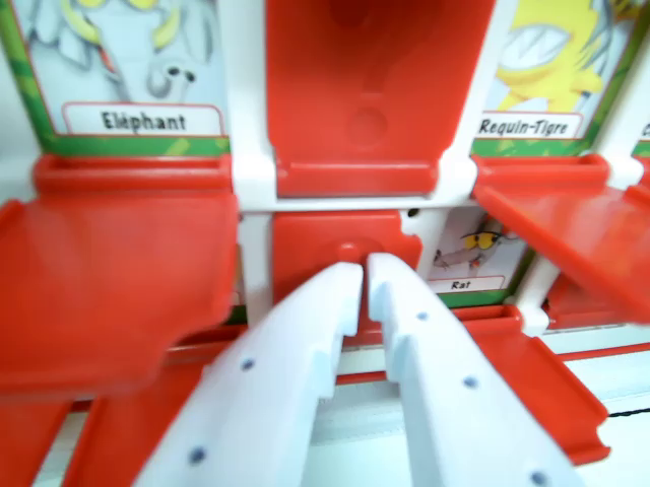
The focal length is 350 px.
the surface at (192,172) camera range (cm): 5.1
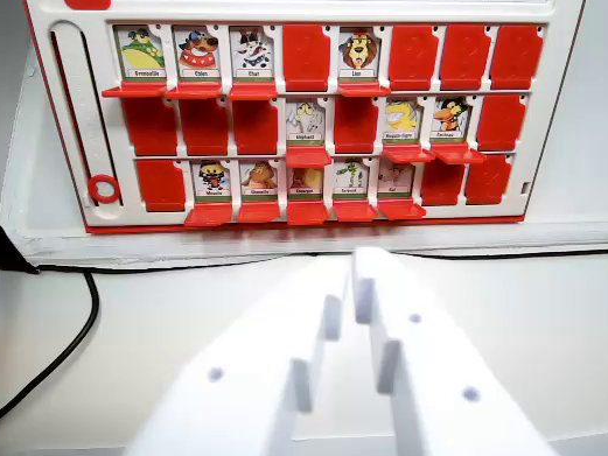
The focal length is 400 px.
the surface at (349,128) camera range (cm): 26.0
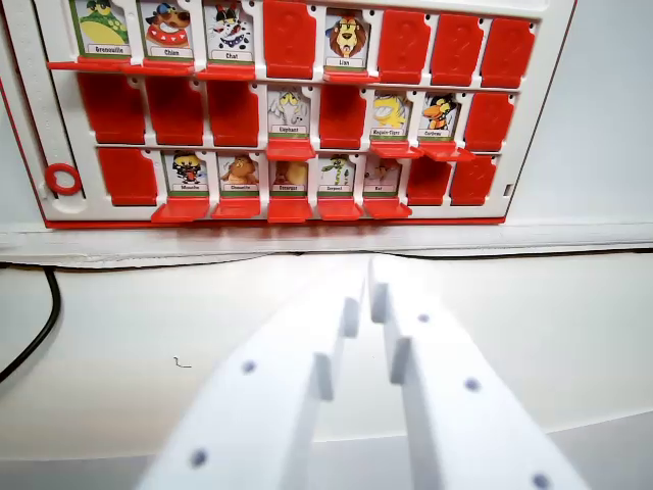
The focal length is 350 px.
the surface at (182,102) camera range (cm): 20.1
